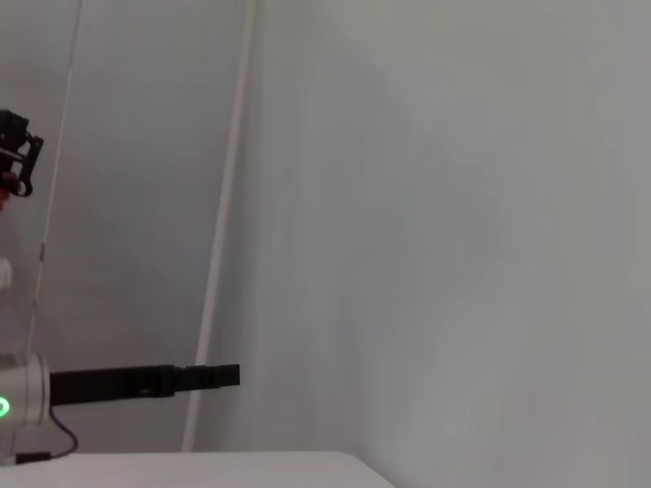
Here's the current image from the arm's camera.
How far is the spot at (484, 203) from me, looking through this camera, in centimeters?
66.0 cm.
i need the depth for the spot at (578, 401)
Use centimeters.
52.2 cm.
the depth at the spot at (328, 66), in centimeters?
109.7 cm.
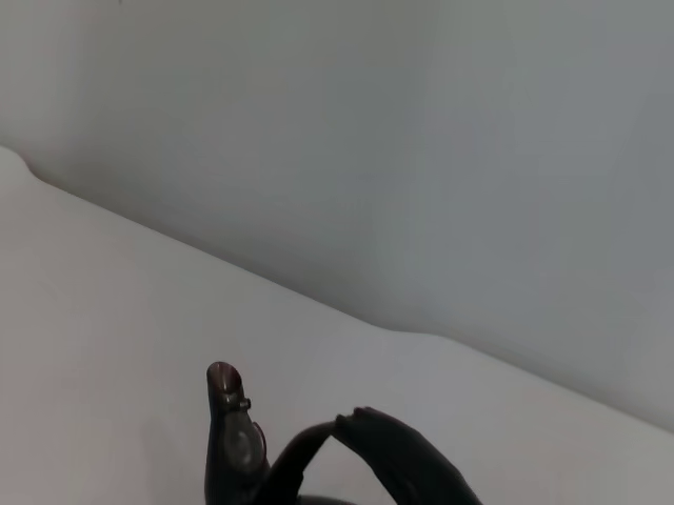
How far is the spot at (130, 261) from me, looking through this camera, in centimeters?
46.4 cm.
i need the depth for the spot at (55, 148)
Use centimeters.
54.6 cm.
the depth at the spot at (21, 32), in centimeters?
50.7 cm.
